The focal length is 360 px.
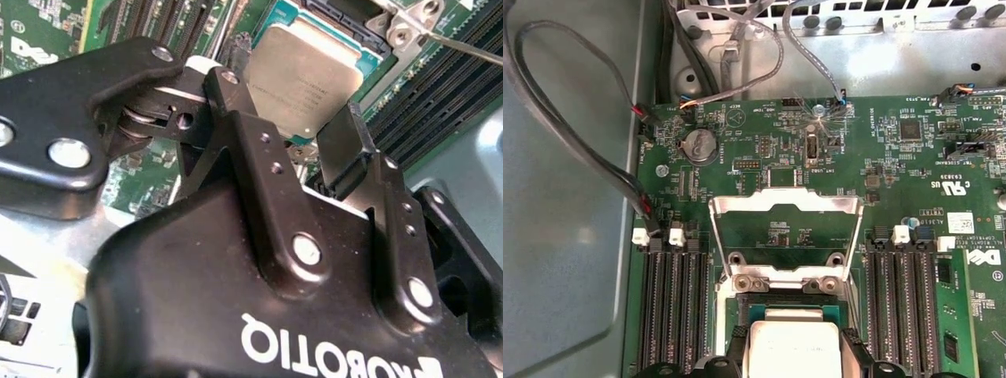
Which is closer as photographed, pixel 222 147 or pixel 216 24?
pixel 222 147

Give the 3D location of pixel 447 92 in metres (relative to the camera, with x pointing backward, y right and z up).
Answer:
(-0.155, 0.087, 0.043)

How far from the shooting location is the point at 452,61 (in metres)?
0.146

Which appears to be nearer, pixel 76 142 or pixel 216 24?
pixel 76 142

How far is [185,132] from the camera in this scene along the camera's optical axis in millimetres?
107

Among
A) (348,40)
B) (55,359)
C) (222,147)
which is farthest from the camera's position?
(55,359)

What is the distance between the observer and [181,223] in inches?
2.41

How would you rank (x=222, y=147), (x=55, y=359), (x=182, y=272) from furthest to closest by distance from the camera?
(x=55, y=359) → (x=222, y=147) → (x=182, y=272)

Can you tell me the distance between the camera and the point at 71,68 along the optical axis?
0.247 feet

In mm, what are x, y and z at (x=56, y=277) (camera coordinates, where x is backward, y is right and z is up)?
(-59, -33, -15)

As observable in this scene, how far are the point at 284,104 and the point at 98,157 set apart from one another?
3.43 inches

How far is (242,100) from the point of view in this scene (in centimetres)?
9.8

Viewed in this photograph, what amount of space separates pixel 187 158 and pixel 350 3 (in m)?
0.084

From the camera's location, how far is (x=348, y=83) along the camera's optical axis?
127 millimetres

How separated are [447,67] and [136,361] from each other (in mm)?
159

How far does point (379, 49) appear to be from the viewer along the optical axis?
14.2 cm

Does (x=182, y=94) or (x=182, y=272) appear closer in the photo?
(x=182, y=272)

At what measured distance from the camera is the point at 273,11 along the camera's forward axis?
12.7 centimetres

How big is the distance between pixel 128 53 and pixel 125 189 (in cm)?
14.1

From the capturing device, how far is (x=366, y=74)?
147mm

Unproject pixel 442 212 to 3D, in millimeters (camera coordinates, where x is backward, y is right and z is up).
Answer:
(-103, 56, -7)

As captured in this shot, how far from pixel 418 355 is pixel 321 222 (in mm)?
31
